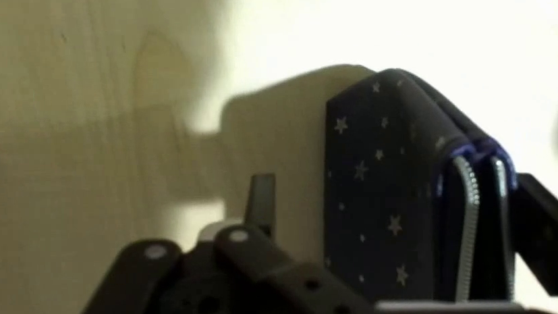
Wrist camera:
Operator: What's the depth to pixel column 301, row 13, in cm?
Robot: Roughly 25.6 cm from the viewpoint.
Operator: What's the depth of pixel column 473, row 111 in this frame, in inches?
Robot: Estimated at 11.1 in.
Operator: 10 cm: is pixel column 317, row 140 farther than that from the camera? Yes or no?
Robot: Yes.
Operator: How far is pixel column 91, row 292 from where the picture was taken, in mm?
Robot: 257 mm from the camera.
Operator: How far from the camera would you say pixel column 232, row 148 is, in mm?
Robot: 259 mm from the camera.
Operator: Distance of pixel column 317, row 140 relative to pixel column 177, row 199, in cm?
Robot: It comes to 8.0 cm.
